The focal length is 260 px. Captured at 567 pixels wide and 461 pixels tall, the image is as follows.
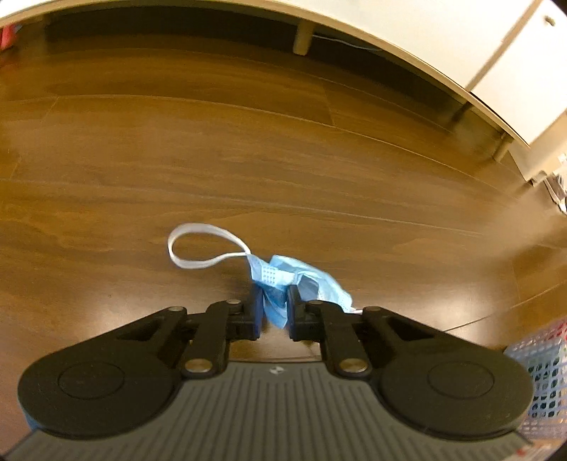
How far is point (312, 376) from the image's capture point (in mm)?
63

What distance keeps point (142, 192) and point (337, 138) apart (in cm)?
25.0

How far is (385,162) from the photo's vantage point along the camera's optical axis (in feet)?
1.155

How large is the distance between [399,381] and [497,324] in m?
0.390

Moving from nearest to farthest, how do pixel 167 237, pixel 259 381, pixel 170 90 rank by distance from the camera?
pixel 259 381
pixel 167 237
pixel 170 90

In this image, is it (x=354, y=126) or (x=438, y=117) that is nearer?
(x=354, y=126)

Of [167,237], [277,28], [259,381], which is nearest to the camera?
[259,381]

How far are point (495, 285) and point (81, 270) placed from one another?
1.773 feet

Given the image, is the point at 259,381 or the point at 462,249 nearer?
the point at 259,381

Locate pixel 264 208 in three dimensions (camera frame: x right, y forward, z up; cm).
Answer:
(-2.1, 25.5, 2.6)

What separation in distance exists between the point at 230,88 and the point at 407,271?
323 millimetres

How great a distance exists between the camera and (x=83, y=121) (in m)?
0.226

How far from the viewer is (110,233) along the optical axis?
0.637ft

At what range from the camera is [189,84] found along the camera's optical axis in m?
0.299

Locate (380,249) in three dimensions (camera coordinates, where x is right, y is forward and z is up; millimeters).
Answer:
(104, 280, -15)

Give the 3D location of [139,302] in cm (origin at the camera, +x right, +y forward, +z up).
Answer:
(-11.5, 18.3, -5.2)

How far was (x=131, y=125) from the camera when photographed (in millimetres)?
246

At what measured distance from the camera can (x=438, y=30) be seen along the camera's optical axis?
0.275 m

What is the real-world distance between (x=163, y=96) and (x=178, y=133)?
0.076 meters

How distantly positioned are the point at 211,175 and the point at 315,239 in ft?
0.397

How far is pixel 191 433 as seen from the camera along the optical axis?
44 mm

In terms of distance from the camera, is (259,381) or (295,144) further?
(295,144)

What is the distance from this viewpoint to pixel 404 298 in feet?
0.864
